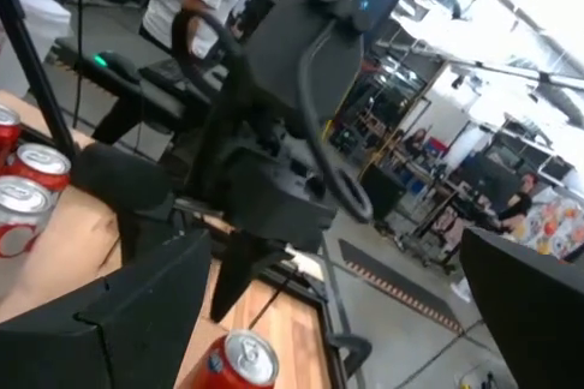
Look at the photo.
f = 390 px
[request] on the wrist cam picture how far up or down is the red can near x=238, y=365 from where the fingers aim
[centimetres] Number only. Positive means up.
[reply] -19.6
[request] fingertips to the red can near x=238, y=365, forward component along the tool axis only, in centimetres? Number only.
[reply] 14.0
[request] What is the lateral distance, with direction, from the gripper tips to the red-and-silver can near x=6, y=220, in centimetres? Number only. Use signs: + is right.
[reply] -28.7
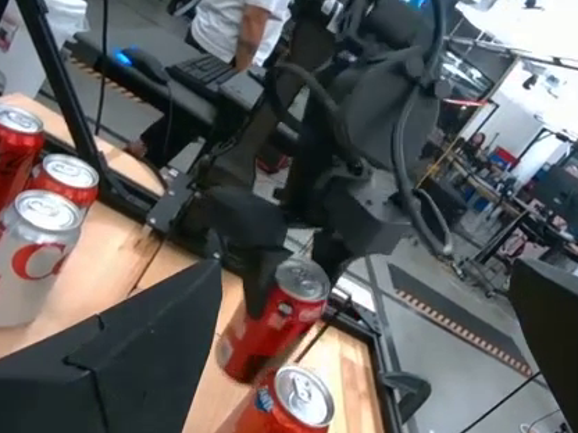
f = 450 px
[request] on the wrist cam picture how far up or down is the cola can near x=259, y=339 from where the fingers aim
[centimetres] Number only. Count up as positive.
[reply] -19.1
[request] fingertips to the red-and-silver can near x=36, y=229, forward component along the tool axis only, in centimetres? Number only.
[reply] 24.8
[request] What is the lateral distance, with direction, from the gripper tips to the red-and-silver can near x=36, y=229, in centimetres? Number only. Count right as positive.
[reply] -25.9
